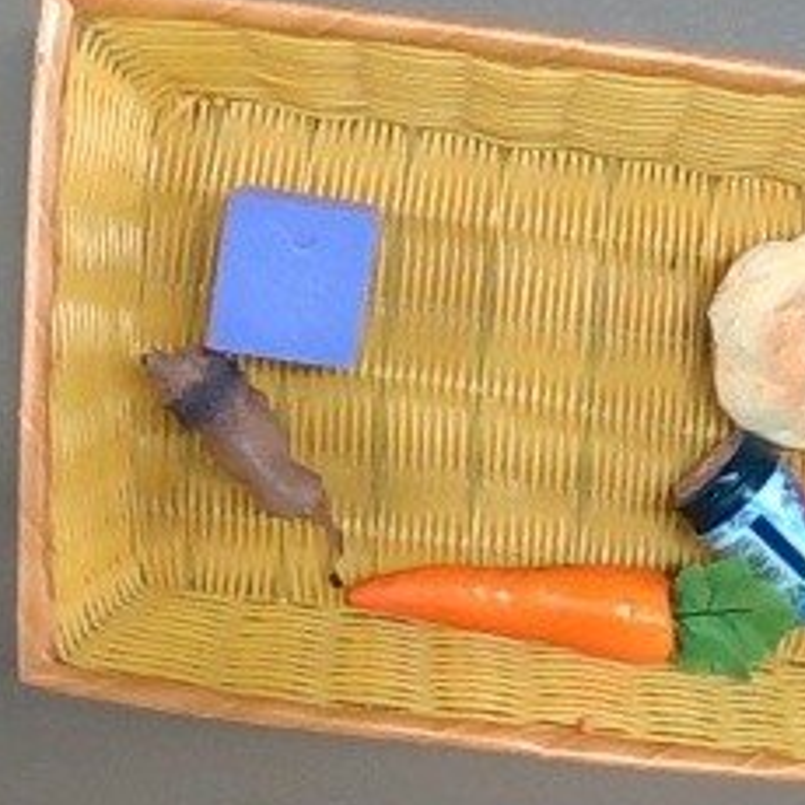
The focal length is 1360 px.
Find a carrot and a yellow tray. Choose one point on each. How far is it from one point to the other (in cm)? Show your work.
Carrot: pixel (607, 614), depth ≈ 58.2 cm
Yellow tray: pixel (568, 187), depth ≈ 58.2 cm
Offset across the image ≈ 18.4 cm
Depth offset = 58.2 − 58.2 = 0.0 cm
Distance = √(offset across the image² + depth offset²) = √(18.4² + 0.0²) = 18.4 cm
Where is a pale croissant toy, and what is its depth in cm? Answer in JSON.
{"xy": [796, 309], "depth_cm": 54.6}
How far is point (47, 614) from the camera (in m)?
0.54
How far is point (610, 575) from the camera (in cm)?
58.9
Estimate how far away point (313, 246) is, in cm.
52.2
